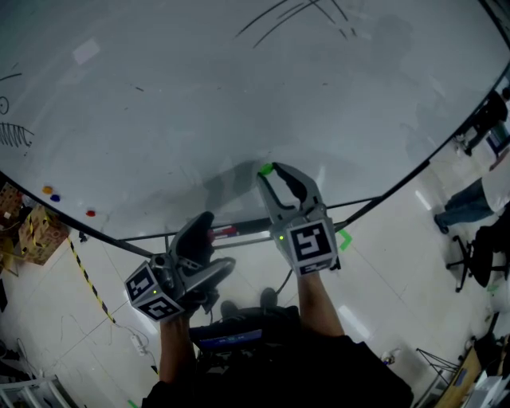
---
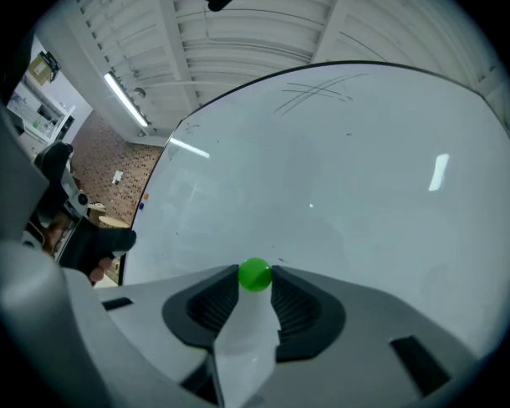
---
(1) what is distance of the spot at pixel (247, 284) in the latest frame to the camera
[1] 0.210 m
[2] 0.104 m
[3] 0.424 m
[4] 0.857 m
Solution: [2] 0.104 m
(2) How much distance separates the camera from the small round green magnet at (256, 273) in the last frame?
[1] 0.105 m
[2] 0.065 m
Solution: [1] 0.105 m
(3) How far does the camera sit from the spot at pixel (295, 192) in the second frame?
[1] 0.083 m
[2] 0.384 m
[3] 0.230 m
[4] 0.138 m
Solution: [4] 0.138 m
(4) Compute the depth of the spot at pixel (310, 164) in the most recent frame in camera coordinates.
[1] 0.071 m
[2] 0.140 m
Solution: [2] 0.140 m
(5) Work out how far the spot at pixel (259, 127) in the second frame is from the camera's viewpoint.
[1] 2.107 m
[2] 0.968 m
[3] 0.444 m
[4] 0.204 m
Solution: [4] 0.204 m
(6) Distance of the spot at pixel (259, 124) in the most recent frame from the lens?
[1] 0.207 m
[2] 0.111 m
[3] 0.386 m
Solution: [1] 0.207 m
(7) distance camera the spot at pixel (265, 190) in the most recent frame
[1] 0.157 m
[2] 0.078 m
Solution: [1] 0.157 m
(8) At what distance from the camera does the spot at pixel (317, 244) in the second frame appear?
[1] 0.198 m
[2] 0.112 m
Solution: [2] 0.112 m
